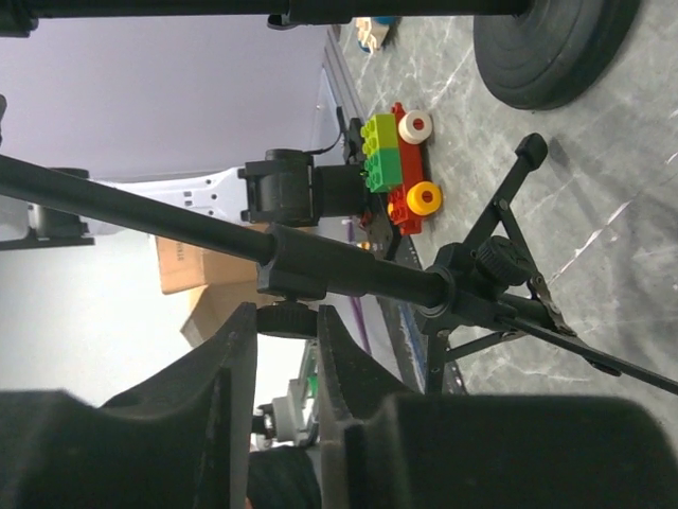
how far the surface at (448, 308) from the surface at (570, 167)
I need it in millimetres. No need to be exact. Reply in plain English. Looks like 131 mm.
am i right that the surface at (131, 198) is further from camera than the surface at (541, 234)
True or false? False
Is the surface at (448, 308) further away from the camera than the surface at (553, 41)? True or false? False
